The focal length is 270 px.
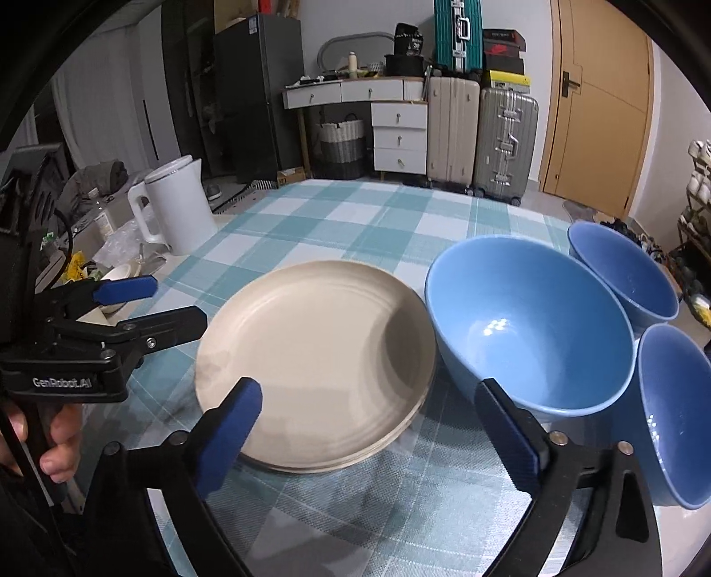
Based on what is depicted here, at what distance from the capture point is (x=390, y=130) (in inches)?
63.08

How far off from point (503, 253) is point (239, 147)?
2549 mm

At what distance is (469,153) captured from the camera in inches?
60.02

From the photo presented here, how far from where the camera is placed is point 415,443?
0.20m

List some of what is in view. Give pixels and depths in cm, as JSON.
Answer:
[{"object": "white kettle", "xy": [178, 208], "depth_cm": 53.4}]

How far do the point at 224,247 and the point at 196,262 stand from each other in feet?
0.20

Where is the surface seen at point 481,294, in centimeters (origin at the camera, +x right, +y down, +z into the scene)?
(11.3, -1.0, 25.2)

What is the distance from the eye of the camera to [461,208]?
1.635 ft

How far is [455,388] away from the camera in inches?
9.15

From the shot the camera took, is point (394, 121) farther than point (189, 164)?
Yes

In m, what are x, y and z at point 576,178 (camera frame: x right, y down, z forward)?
(1.869, -1.128, 1.684)

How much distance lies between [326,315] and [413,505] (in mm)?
207

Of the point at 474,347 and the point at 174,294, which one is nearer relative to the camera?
the point at 474,347

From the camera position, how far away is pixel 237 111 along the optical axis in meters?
1.68

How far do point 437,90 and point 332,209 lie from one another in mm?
1482

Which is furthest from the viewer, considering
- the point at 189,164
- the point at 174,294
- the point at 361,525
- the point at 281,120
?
the point at 281,120

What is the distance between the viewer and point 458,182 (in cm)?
170.2

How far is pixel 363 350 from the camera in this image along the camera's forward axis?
0.844 ft
